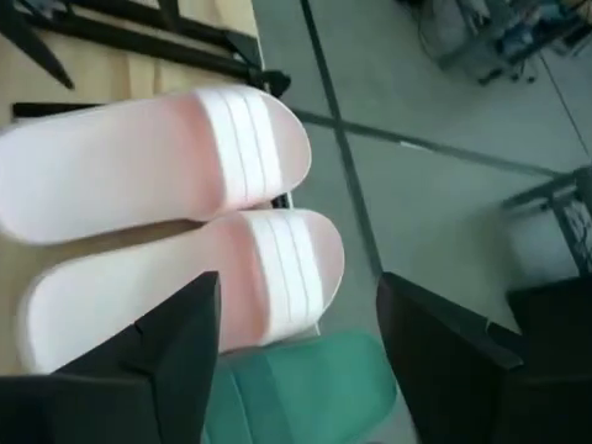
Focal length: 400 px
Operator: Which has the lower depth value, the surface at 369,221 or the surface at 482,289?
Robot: The surface at 369,221
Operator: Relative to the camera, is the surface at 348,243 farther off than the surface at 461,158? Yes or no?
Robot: No
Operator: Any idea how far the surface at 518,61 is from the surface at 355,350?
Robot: Around 3.60 m
